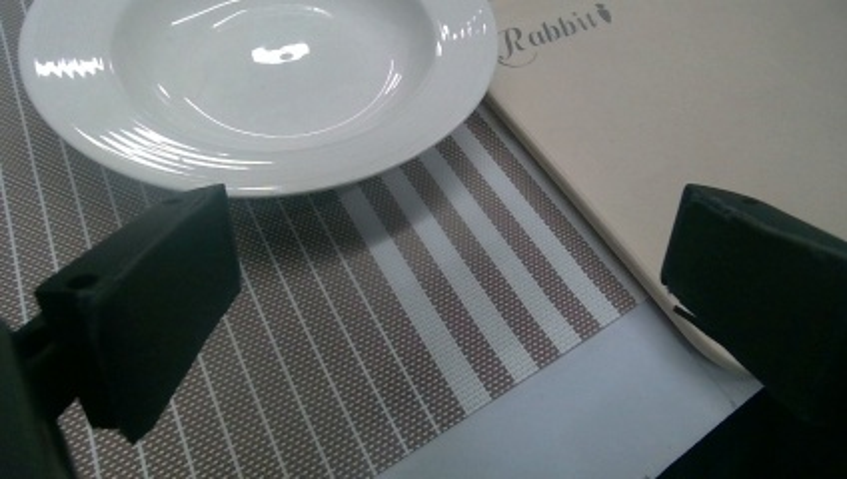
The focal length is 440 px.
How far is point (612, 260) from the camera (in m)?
0.196
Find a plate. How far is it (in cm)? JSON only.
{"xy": [258, 84], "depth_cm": 22.2}
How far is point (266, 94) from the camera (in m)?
0.220
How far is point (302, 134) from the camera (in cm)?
20.8
